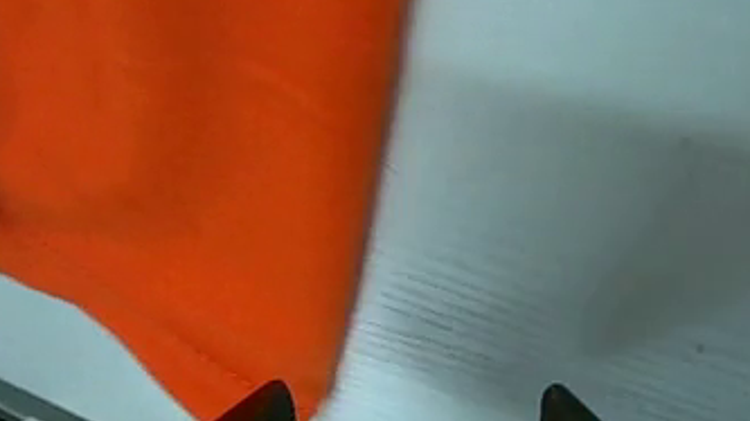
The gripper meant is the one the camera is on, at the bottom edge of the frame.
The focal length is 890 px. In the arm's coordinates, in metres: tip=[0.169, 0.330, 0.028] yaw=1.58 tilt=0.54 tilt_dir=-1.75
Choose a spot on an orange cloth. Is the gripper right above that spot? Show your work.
Orange cloth: at (70, 3)
Where the gripper would land: (464, 341)
Gap right in the picture ≈ -0.077 m
Gap up in the picture ≈ 0.047 m
Picture right, in the arm's axes = (cos(yaw), sin(yaw)) = (cos(1.58), sin(1.58)) = (-0.009, 1.000)
Picture up, in the arm's axes = (-sin(yaw), cos(yaw)) = (-1.000, -0.009)
Move = gap right × picture right + gap up × picture up = -0.077 × (-0.009, 1.000) + 0.047 × (-1.000, -0.009) = (-0.046, -0.077) m
Goal = tip + move = (0.169, 0.330) + (-0.046, -0.077) = (0.123, 0.253) m
Distance to move = √((-0.046)² + (-0.077)²) = 0.090 m
Lined up (within 0.02 m)? 0.090 ≥ 0.02, so no
